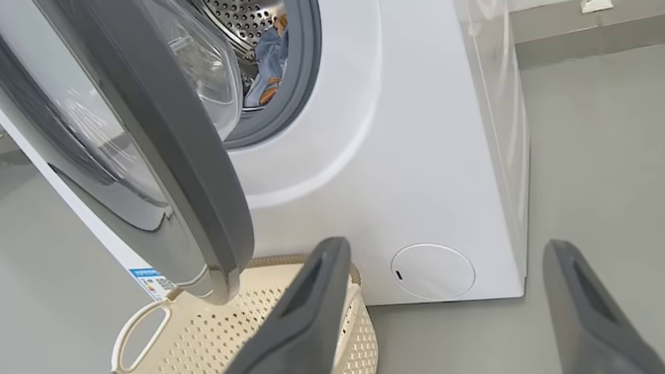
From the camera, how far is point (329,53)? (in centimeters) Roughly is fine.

It's 48 centimeters away.

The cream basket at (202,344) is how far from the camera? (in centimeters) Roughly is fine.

About 70 centimeters from the camera.

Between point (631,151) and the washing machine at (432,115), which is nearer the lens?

The washing machine at (432,115), I think.

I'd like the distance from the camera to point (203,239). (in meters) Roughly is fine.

Around 0.32 meters.

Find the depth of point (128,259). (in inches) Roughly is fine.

Somewhere near 30 inches.

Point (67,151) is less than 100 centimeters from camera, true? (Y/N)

Y

